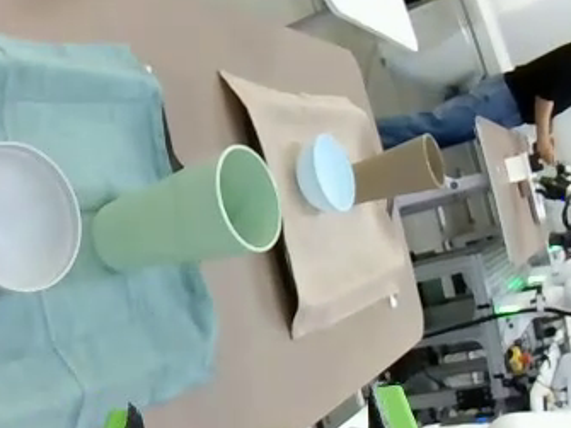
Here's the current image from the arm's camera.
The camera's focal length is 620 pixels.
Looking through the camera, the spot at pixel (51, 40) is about 0.614 m away.
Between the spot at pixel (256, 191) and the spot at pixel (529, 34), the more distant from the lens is the spot at pixel (529, 34).
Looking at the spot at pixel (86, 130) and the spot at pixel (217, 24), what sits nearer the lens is the spot at pixel (86, 130).
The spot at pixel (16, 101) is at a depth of 0.533 m.
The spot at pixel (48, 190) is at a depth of 0.521 m.
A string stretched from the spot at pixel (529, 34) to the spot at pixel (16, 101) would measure 4.024 m.
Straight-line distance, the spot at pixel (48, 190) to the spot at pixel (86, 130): 0.111 m.
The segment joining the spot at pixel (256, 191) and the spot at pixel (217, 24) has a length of 0.503 m.
